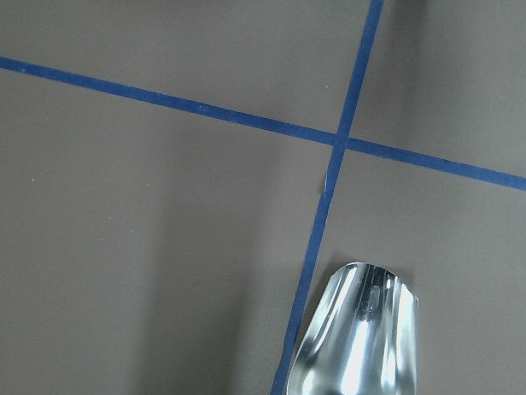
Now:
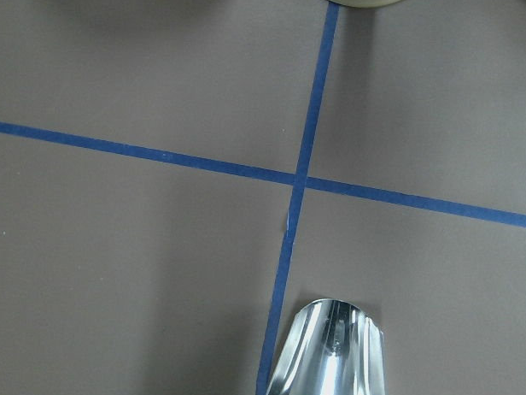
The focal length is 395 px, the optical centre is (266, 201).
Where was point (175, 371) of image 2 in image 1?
[203, 326]
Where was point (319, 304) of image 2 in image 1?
[354, 268]
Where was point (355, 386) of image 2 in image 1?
[386, 350]
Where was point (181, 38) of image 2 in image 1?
out of view
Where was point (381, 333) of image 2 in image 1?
[414, 299]
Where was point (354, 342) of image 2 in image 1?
[388, 307]
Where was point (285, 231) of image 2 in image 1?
[322, 192]
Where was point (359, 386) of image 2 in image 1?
[389, 350]
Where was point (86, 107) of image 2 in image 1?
[119, 51]
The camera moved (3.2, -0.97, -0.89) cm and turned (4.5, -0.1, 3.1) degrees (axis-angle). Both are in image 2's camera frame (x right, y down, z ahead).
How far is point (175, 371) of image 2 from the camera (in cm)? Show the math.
Match in image 1: (203, 326)
Lens distortion: small
With the camera's turn undone = (203, 326) rotated by (-4.5, 0.1, -3.1) degrees = (210, 364)
Parallax in x = 210 − 175 = 35 px
Pixels from centre = 210 − 266 = -56 px
Depth = (focal length × move right − pixels from centre × move ahead) ÷ parallax = (395 × 3.2 − (-56) × (-0.89)) ÷ 35 = (1264 − 49.84) ÷ 35 = 1214.16 ÷ 35 = 34.7 cm
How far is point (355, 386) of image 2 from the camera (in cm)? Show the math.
Match in image 1: (386, 350)
Lens distortion: small
With the camera's turn undone = (386, 350) rotated by (-4.5, 0.1, -3.1) degrees = (400, 380)
Parallax in x = 400 − 355 = 45 px
Pixels from centre = 400 − 266 = 134 px
Depth = (focal length × move right − pixels from centre × move ahead) ÷ parallax = (395 × 3.2 − 134 × (-0.89)) ÷ 45 = (1264 − (-119.26)) ÷ 45 = 1383.26 ÷ 45 = 30.7 cm
